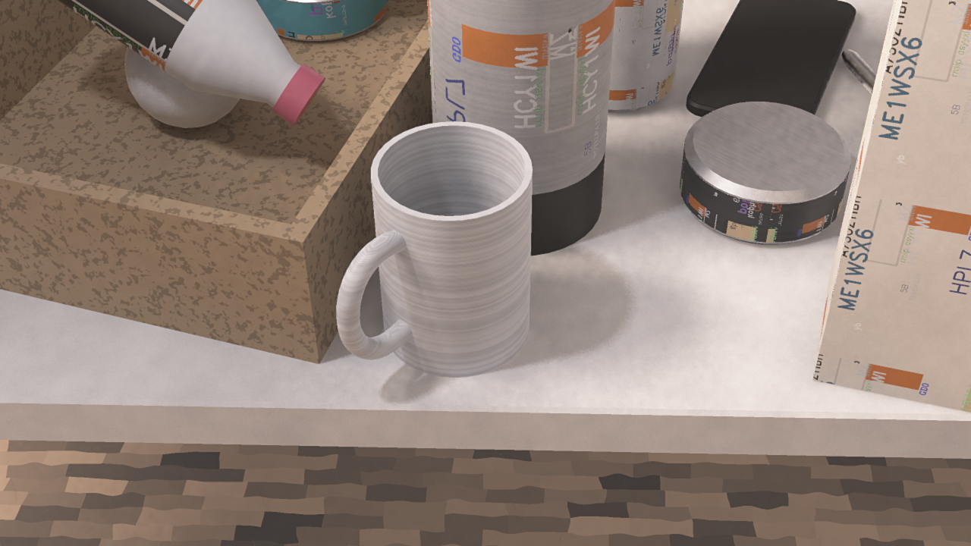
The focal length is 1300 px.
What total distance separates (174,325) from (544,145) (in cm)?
19.6

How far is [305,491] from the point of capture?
1.636 m

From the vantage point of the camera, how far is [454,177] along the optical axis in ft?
1.976

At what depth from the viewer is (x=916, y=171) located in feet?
1.654

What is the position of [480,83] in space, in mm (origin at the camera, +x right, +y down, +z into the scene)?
(-2, -87, 593)

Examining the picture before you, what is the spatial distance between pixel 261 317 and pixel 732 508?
1.129 metres

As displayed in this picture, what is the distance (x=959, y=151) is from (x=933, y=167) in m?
0.012

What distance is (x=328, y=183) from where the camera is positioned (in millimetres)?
583

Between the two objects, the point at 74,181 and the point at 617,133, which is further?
the point at 617,133

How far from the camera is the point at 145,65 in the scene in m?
0.695

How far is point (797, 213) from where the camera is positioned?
2.119 feet

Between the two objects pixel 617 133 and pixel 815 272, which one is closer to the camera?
pixel 815 272

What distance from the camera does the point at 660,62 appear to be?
2.396ft

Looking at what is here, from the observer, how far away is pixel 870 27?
816 mm

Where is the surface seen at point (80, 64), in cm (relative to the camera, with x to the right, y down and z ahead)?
(-24.5, -12.6, 78.7)

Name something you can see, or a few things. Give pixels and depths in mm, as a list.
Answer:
- bottle (210, 48): 640 mm
- mug (446, 261): 549 mm

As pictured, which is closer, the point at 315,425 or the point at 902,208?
the point at 902,208

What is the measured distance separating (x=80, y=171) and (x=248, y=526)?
964mm
